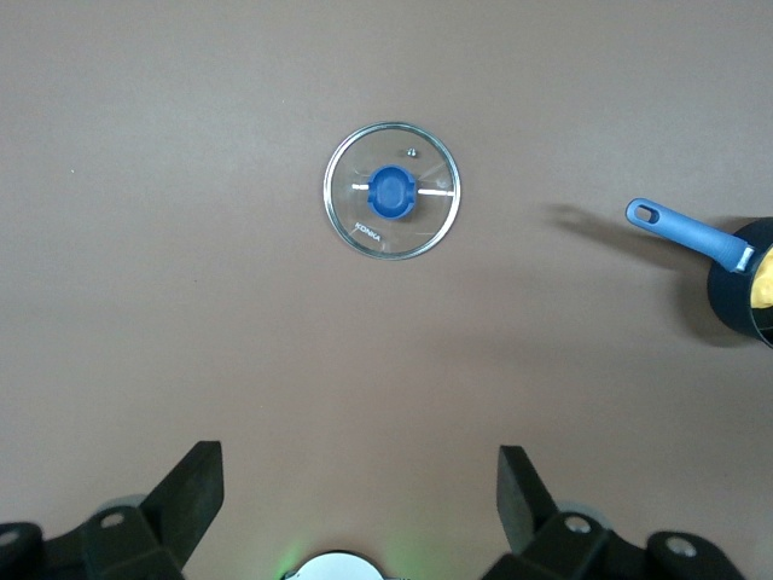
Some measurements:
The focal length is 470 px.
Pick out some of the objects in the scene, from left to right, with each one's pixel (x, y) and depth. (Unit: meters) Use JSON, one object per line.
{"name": "glass pot lid", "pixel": [391, 190], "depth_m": 0.541}
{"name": "blue saucepan", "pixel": [737, 257], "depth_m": 0.530}

